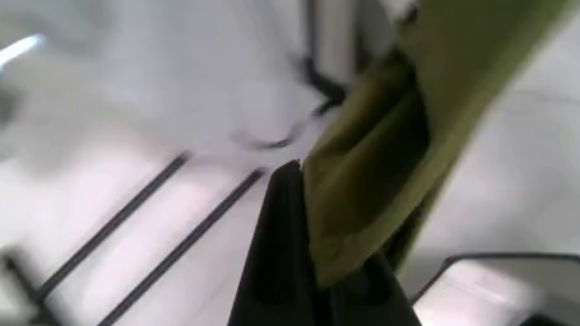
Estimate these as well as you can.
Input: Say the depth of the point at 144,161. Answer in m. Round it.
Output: ~0.85 m
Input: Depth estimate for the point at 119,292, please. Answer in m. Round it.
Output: ~0.75 m
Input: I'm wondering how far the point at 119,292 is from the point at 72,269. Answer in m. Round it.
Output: ~0.11 m
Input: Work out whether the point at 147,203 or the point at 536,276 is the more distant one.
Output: the point at 147,203
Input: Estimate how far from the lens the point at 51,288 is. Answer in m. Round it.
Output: ~0.76 m
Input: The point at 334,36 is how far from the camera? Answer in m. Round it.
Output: ~0.91 m
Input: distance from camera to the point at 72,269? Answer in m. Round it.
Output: ~0.77 m
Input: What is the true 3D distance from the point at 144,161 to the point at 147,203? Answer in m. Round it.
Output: ~0.10 m
